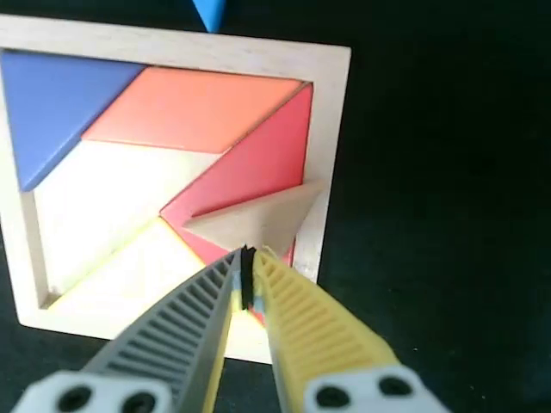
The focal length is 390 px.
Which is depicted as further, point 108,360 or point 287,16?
point 287,16

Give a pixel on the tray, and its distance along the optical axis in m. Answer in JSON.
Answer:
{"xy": [331, 129], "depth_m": 0.122}

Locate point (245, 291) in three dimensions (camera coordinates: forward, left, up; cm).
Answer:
(12.3, 0.6, -2.8)

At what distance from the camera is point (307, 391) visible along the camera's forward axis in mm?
71

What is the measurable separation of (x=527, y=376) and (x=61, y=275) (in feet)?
0.62

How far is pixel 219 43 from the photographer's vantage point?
118 millimetres

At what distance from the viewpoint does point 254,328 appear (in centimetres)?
15.1

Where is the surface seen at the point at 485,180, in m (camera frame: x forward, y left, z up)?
(0.128, -0.071, 0.007)

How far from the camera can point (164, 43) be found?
0.12 metres

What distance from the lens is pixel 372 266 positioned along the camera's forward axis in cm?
14.3

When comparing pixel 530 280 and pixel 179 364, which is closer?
pixel 179 364

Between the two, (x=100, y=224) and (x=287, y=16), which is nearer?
(x=287, y=16)

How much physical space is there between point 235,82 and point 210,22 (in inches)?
0.71

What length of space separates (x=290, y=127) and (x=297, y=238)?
0.04 metres

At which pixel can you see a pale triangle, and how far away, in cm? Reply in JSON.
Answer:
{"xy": [263, 219], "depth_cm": 13.3}

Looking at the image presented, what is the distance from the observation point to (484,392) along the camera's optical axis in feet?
0.51

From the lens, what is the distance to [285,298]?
103 millimetres

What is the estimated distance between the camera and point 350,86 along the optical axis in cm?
12.4
